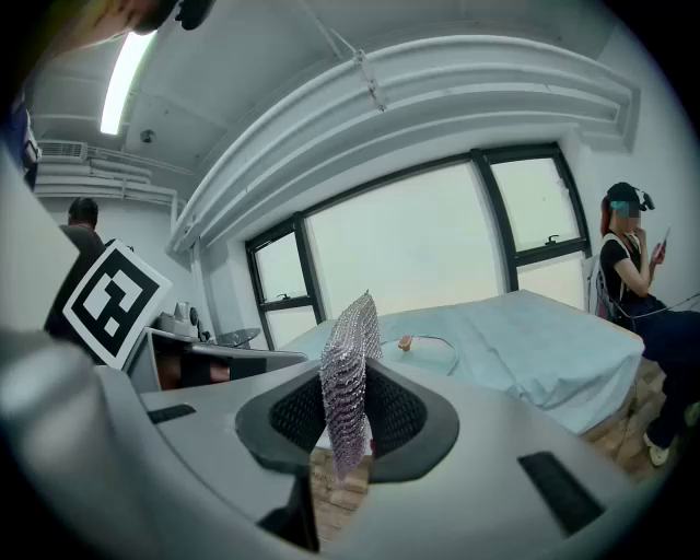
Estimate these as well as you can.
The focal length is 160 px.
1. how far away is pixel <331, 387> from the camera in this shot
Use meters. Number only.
0.074
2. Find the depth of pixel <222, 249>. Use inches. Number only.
72.9
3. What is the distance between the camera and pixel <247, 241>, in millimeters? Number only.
2020
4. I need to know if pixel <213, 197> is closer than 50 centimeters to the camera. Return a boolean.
false
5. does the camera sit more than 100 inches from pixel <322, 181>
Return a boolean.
false
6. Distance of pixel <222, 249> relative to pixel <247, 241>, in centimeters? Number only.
35.8
